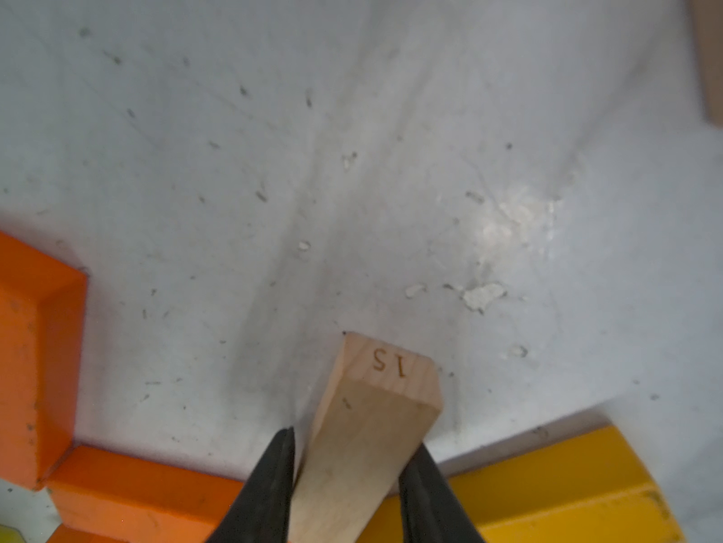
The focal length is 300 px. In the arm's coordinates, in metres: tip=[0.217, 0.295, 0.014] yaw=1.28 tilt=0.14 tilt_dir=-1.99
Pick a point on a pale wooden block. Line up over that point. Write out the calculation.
Pale wooden block: pixel (380, 406)
Going straight down, the gripper lands at: (348, 445)
Error right in the picture ≈ 0.009 m
Error up in the picture ≈ 0.031 m
Picture right, in the arm's axes = (cos(yaw), sin(yaw)) = (cos(1.28), sin(1.28)) = (0.287, 0.958)
Picture up, in the arm's axes = (-sin(yaw), cos(yaw)) = (-0.958, 0.287)
Move = error right × picture right + error up × picture up = 0.009 × (0.287, 0.958) + 0.031 × (-0.958, 0.287) = (-0.027, 0.018) m
Goal = tip + move = (0.217, 0.295) + (-0.027, 0.018) = (0.190, 0.313) m
Length of the move = √((-0.027)² + 0.018²) = 0.032 m
Lined up before the move (within 0.02 m)? 0.032 ≥ 0.02, so no
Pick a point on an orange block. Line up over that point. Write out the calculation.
Orange block: pixel (3, 297)
Going straight down, the gripper lands at: (348, 445)
Error right in the picture ≈ -0.079 m
Error up in the picture ≈ 0.051 m
Picture right, in the arm's axes = (cos(yaw), sin(yaw)) = (cos(1.28), sin(1.28)) = (0.287, 0.958)
Picture up, in the arm's axes = (-sin(yaw), cos(yaw)) = (-0.958, 0.287)
Move = error right × picture right + error up × picture up = -0.079 × (0.287, 0.958) + 0.051 × (-0.958, 0.287) = (-0.072, -0.061) m
Goal = tip + move = (0.217, 0.295) + (-0.072, -0.061) = (0.145, 0.234) m
Length of the move = √((-0.072)² + (-0.061)²) = 0.094 m
Lined up before the move (within 0.02 m)? 0.094 ≥ 0.02, so no
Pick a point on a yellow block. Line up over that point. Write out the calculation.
Yellow block: pixel (579, 491)
Going straight down, the gripper lands at: (348, 445)
Error right in the picture ≈ 0.060 m
Error up in the picture ≈ 0.009 m, ignoring height (the point only appears below the landing spot because of the viewpoint)
Picture right, in the arm's axes = (cos(yaw), sin(yaw)) = (cos(1.28), sin(1.28)) = (0.287, 0.958)
Picture up, in the arm's axes = (-sin(yaw), cos(yaw)) = (-0.958, 0.287)
Move = error right × picture right + error up × picture up = 0.060 × (0.287, 0.958) + 0.009 × (-0.958, 0.287) = (0.009, 0.060) m
Goal = tip + move = (0.217, 0.295) + (0.009, 0.060) = (0.226, 0.355) m
Length of the move = √(0.009² + 0.060²) = 0.061 m
Lined up before the move (within 0.02 m)? 0.061 ≥ 0.02, so no
